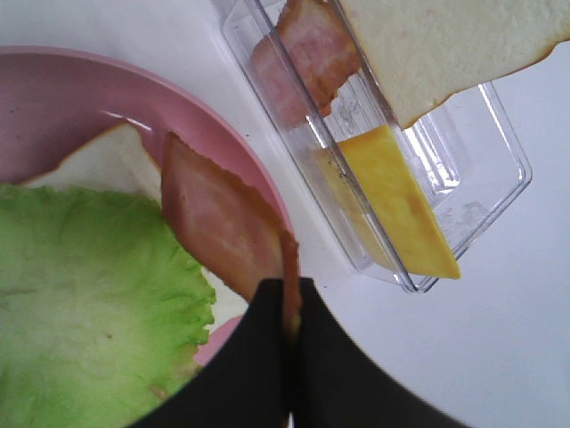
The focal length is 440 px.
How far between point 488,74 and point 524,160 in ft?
0.23

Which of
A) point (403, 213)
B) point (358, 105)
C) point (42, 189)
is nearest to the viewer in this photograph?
point (42, 189)

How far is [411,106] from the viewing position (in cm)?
28.5

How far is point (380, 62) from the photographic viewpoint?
282mm

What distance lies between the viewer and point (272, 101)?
24.5cm

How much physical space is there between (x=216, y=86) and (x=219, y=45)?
23mm

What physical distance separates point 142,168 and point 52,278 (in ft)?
0.19

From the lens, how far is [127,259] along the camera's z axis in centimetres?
19.0

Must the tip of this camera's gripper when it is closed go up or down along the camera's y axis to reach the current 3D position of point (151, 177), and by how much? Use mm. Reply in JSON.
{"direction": "up", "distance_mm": 39}

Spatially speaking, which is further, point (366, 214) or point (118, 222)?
point (366, 214)

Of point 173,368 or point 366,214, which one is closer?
point 173,368

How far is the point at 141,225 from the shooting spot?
7.62 inches

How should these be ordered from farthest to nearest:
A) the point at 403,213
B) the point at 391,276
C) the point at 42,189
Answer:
the point at 391,276
the point at 403,213
the point at 42,189

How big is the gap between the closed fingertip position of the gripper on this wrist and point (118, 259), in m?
0.10

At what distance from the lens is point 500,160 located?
0.31m

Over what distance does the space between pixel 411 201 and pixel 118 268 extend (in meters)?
0.13

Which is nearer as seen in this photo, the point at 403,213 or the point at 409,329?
the point at 403,213

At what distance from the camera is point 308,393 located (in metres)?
0.07

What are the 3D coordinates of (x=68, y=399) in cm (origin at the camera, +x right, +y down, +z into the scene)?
(-8.5, 8.0, 17.5)

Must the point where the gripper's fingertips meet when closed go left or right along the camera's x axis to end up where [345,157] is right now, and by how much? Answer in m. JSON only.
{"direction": "right", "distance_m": 0.031}

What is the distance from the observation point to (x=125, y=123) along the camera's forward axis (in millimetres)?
203

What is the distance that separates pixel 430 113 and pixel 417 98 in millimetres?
44

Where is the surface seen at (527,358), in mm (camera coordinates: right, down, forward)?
(197, 133, 358)

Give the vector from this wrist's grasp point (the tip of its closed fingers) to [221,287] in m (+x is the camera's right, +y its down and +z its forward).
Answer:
(-0.030, 0.013, 0.090)

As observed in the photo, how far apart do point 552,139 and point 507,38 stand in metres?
0.20

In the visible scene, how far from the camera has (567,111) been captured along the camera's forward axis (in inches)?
16.36

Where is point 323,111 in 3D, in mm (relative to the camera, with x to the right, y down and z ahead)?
(23, -47, 253)
